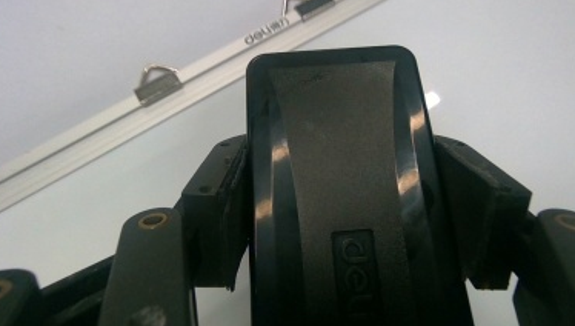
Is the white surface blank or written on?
Blank where visible

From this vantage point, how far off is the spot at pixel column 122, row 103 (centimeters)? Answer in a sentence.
The spot at pixel column 122, row 103 appears at a camera distance of 13.9 centimetres.

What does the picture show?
A black gripper holds a black eraser marked "deli" in front of a plain white surface with a pale rail and metal hooks.

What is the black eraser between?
The black eraser is between the gripper's fingers.

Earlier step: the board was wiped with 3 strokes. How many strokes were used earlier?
3 strokes

